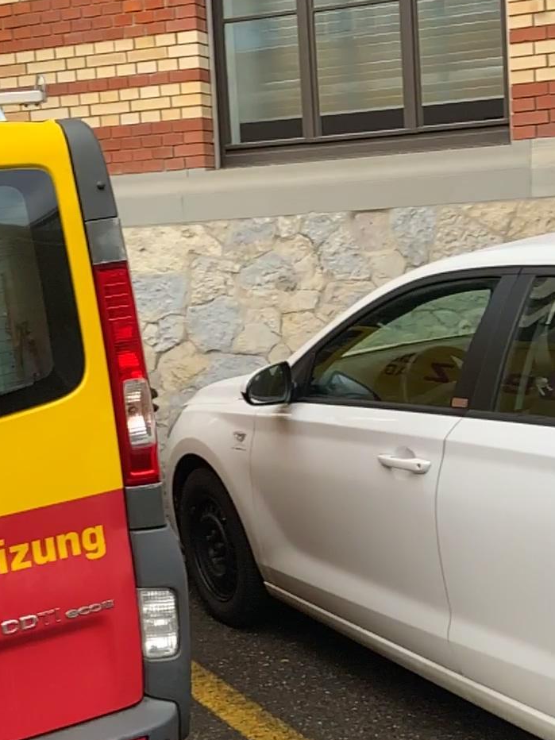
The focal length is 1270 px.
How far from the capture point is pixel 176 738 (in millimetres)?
3715

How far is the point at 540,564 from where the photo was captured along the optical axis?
316 cm

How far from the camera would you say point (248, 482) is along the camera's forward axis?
444 cm

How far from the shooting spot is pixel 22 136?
297cm

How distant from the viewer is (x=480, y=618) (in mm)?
3439

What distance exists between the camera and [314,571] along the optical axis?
423 centimetres

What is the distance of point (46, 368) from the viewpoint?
9.70 ft

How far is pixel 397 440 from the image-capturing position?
367 cm

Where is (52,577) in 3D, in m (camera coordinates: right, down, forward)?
(-0.53, 0.49, 2.99)

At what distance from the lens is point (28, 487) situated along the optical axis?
116 inches
